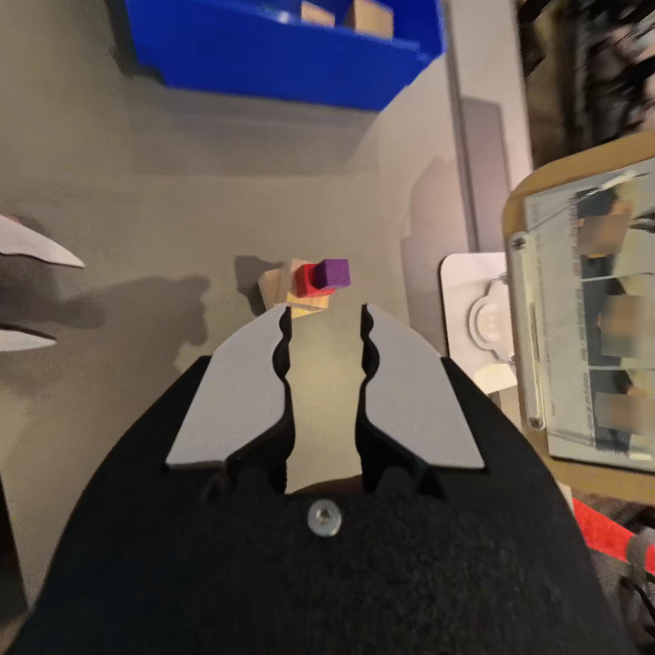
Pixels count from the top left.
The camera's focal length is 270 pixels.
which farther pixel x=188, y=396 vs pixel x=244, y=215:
Pixel x=244, y=215.
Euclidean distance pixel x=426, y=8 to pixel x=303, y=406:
18.1 inches.
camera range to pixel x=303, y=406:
13.1 inches.
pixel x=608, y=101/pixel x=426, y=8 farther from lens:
Pixel x=608, y=101.
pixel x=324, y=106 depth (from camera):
13.8 inches.
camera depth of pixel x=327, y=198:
13.8 inches.
